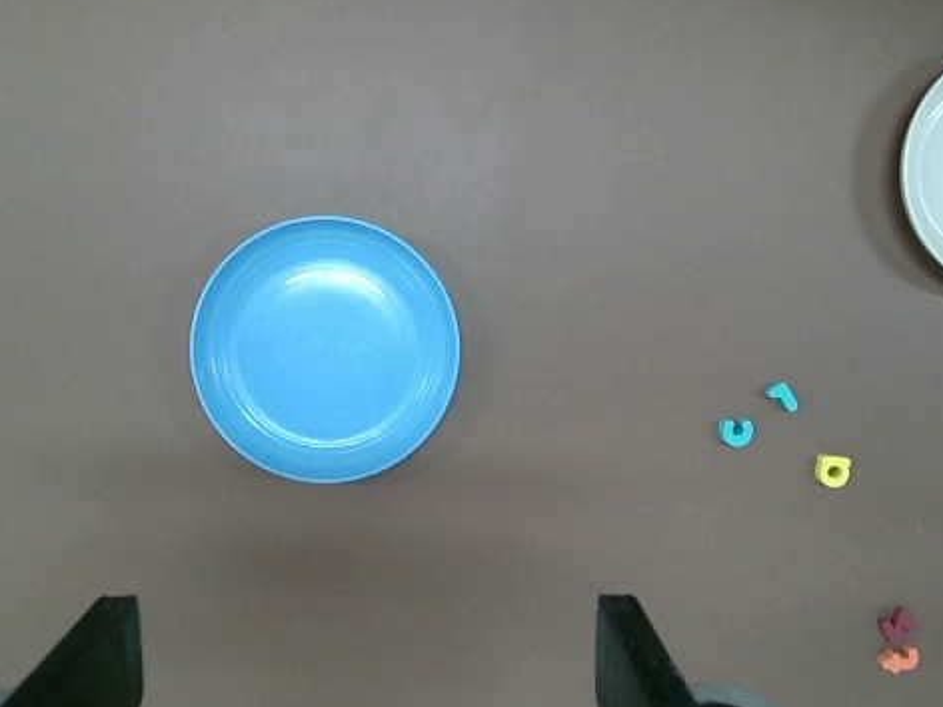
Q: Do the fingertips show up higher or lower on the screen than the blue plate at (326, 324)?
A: Lower
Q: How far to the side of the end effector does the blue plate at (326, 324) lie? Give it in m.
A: Left: 0.061 meters
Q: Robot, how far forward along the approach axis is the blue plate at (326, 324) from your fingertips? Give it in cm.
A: 42.7 centimeters
